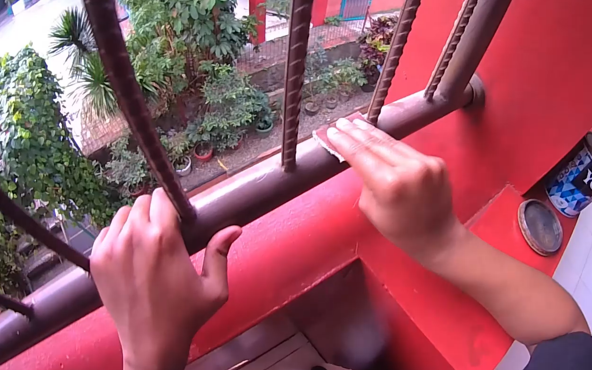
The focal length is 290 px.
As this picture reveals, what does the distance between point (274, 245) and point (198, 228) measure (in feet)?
0.36

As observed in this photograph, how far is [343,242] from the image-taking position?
0.32 metres

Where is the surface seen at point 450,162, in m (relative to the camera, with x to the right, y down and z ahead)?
(0.285, -0.043, 0.485)

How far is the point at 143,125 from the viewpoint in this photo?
13.6 centimetres

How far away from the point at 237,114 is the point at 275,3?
211.7cm

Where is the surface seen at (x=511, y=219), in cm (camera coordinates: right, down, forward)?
(32.1, 5.4, 34.9)

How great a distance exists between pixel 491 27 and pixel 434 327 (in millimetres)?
346

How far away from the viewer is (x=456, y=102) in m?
0.34

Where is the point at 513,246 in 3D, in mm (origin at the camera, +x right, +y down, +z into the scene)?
(317, 94, 335)

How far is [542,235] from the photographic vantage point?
0.32m

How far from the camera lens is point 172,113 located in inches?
209.49

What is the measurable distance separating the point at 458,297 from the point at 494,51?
0.34 metres

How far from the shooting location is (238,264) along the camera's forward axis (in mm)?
309

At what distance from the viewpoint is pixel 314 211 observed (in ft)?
1.14

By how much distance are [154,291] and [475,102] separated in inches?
18.34

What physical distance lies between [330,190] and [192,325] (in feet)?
0.76

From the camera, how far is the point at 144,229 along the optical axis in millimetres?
194

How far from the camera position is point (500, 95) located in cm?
33.7
